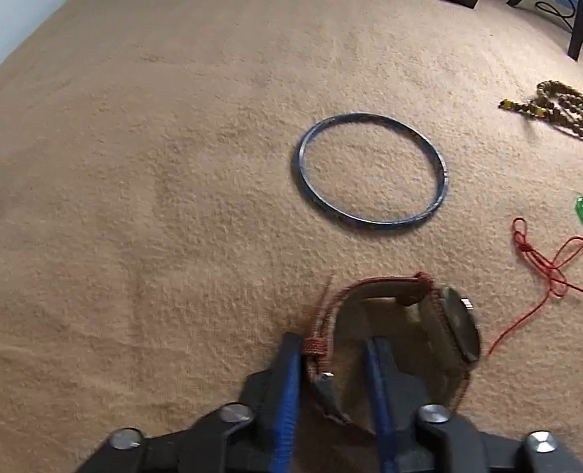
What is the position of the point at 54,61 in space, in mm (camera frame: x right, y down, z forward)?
(-197, -143, 220)

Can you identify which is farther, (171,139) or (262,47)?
(262,47)

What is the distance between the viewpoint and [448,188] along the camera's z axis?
15.7 cm

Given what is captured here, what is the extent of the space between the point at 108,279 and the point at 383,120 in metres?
0.152

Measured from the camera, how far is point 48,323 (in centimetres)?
12.0

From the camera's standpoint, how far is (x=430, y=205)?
150 millimetres

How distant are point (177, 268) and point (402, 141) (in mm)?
122

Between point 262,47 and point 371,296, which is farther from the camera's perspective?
point 262,47

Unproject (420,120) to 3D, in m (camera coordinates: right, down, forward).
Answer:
(0.069, -0.064, 0.181)

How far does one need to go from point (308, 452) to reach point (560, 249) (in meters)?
0.143

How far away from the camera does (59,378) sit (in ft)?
0.359

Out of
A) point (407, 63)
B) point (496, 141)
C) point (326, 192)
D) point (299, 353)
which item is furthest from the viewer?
point (407, 63)

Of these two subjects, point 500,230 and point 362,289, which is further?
point 500,230

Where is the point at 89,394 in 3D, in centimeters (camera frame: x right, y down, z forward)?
(-7.6, 5.6, 10.8)

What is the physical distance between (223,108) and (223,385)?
13.6 centimetres

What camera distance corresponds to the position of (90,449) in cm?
9.7

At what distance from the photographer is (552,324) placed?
0.121m

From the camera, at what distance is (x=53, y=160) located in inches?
6.41

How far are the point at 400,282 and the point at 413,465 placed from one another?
0.214 ft

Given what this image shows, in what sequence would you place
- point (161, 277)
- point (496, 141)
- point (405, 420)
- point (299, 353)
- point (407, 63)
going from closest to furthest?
point (405, 420) → point (299, 353) → point (161, 277) → point (496, 141) → point (407, 63)

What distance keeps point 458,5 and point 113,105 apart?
0.350m

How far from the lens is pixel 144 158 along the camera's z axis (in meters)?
0.162

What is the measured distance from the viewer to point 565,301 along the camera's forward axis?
0.415ft
